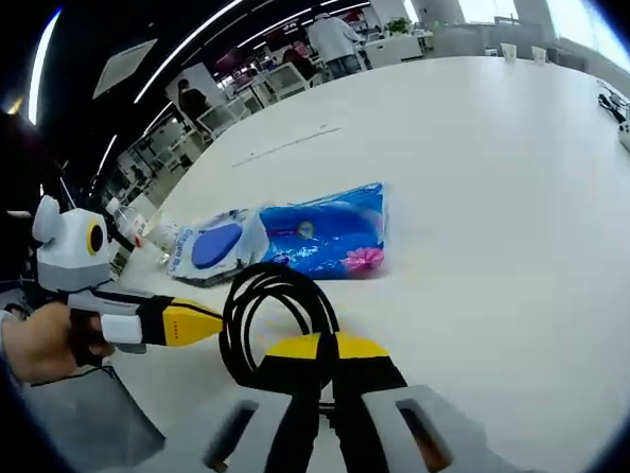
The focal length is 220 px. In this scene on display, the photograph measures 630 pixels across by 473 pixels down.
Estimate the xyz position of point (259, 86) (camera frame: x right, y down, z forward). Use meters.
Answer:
(-0.978, -2.556, 3.117)

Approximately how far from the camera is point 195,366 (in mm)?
200

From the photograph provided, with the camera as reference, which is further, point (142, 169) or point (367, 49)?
point (142, 169)

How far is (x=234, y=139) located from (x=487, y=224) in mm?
855

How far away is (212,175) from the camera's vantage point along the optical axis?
59.0 cm

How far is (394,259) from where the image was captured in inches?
7.30

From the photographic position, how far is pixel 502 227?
0.487 feet

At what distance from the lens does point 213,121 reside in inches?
94.13

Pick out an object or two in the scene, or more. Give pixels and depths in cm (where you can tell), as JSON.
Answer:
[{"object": "wipe pack", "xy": [214, 245], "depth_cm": 30.8}, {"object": "blue packet", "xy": [326, 232], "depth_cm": 22.4}, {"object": "clear plastic bottle", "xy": [135, 224]}]

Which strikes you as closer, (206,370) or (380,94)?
(206,370)

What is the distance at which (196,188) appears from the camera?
0.595m

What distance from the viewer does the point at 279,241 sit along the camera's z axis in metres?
0.242

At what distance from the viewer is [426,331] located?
0.135 metres

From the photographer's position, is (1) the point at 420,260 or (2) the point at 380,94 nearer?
(1) the point at 420,260

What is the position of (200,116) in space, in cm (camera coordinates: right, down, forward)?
(-145.0, -150.7, 225.8)

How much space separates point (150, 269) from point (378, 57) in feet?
10.069

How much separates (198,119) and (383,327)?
9.977ft

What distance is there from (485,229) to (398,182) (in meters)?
0.115
